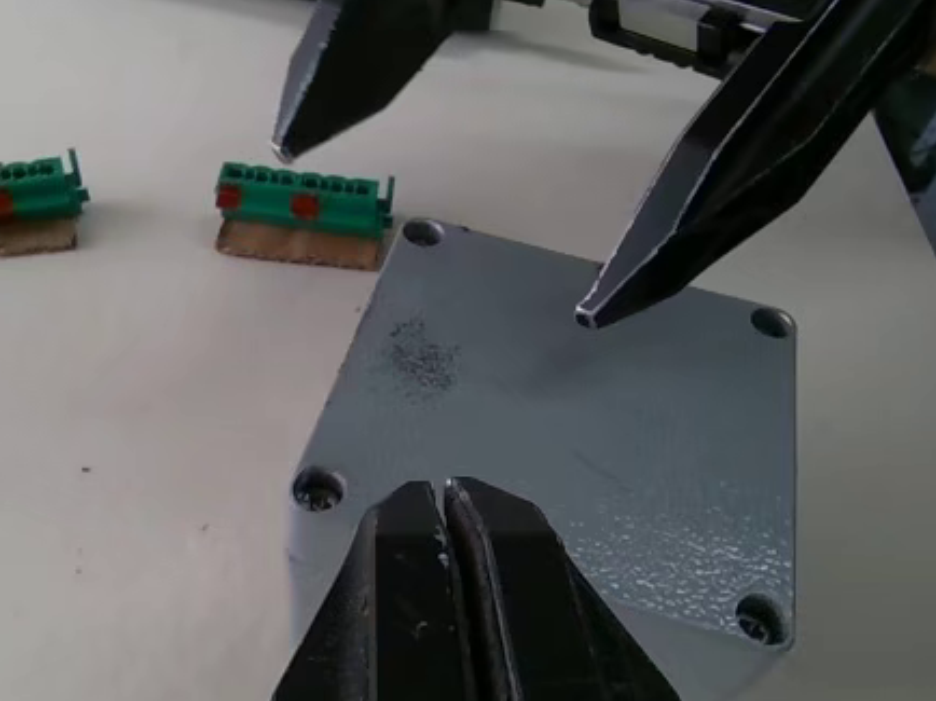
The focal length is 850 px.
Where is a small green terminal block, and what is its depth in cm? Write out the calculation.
Location: (331, 205)
Opposite edges: (216, 192), (392, 209)
Size in pixels = sqrt((392 - 216)^2 + (209 - 192)^2) = 177 px
Physical size ≈ 4.8 cm
Distance = focal length * physical size / size in pixels = 850 * 4.8 / 177 = 23.1 cm
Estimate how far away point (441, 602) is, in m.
0.070
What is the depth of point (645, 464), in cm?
13.3
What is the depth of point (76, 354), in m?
0.210
